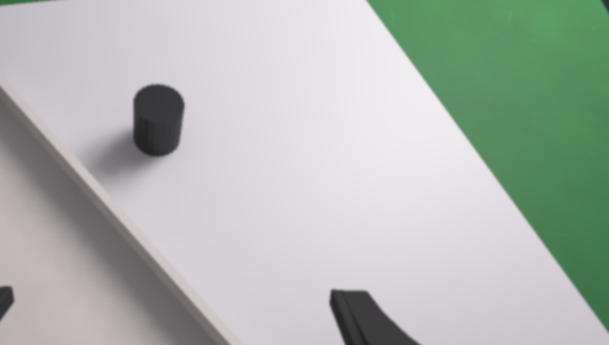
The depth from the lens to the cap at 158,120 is 20.9 cm.
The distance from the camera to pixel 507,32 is 38.5 cm.
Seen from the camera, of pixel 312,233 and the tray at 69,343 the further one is pixel 312,233.
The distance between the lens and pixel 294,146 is 26.3 cm.
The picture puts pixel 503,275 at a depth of 25.9 cm.
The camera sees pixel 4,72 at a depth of 22.9 cm.
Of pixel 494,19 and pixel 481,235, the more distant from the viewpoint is pixel 494,19.
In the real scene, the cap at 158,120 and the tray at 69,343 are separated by 10.5 cm, point to point.
